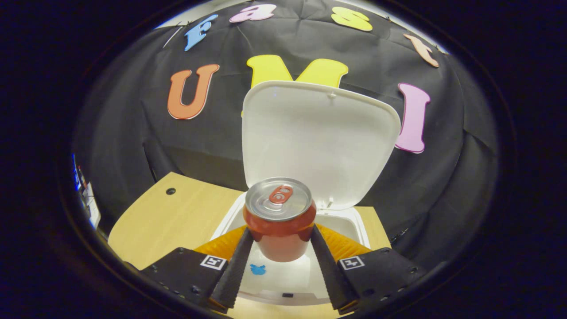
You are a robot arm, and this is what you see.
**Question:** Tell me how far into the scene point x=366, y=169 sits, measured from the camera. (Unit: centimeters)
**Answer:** about 16.5 cm

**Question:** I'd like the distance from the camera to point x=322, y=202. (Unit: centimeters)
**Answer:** about 21.7 cm

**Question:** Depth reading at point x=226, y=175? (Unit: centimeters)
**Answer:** about 58.7 cm

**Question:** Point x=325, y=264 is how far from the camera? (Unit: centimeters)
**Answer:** about 7.1 cm

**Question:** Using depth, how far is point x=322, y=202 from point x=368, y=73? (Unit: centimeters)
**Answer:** about 49.0 cm

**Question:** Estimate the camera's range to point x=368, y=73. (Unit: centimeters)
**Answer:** about 32.1 cm

